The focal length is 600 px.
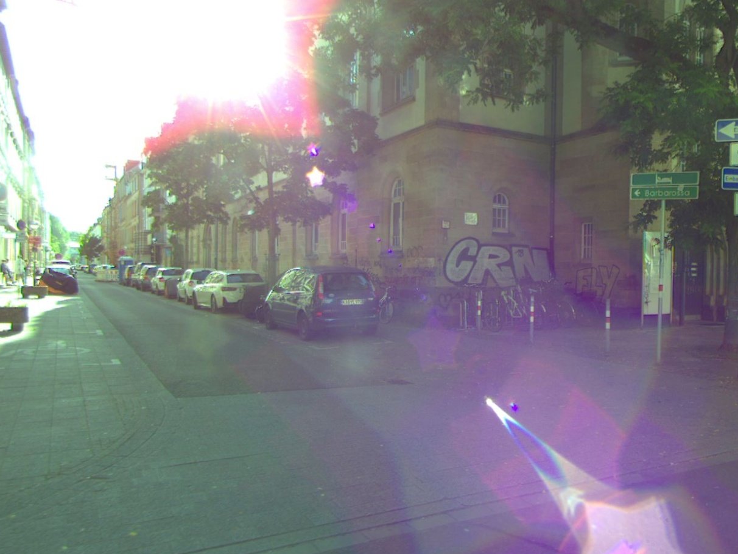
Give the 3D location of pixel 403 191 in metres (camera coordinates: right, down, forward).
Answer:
(0.99, -2.33, 16.87)

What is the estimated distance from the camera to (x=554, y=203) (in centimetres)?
1714

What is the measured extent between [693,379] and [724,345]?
9.47 ft

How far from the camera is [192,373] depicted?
8.31 m

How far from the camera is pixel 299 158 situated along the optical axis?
19.1 meters

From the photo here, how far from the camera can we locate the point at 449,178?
1575cm

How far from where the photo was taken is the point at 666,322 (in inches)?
584

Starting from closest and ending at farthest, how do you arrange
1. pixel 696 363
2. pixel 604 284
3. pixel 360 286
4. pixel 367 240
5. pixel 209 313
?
pixel 696 363 < pixel 360 286 < pixel 604 284 < pixel 209 313 < pixel 367 240

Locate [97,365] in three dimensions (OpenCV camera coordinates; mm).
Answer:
(-3796, 1192, 8721)

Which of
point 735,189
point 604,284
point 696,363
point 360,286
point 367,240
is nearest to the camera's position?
point 735,189

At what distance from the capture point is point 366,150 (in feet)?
62.4

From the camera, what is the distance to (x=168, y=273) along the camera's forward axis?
3057cm

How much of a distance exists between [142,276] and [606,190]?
30531 mm

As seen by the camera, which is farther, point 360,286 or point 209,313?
point 209,313

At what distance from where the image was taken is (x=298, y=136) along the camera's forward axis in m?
18.4

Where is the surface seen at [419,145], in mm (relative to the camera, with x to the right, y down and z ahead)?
(1389, -3402, 16059)

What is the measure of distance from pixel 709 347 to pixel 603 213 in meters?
6.01

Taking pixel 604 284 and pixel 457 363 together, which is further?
pixel 604 284

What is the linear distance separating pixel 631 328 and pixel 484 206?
492cm

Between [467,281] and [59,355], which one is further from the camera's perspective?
[467,281]

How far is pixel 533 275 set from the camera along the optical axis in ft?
56.2

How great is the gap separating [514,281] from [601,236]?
2.63 m

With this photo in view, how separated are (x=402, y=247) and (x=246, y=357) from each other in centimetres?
793
